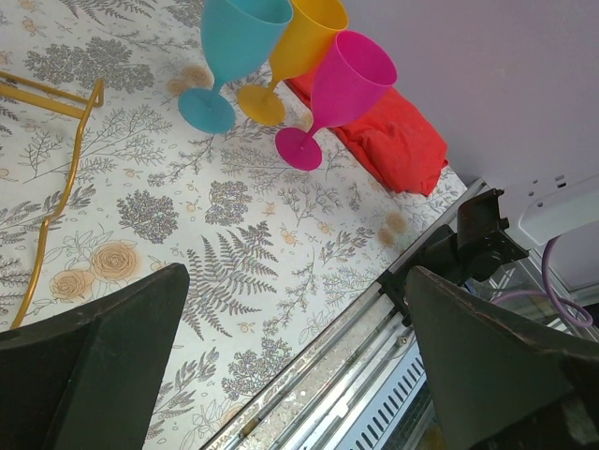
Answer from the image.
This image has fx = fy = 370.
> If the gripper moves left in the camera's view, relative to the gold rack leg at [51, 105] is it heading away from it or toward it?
Toward it.
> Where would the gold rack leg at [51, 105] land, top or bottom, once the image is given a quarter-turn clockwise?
Top.
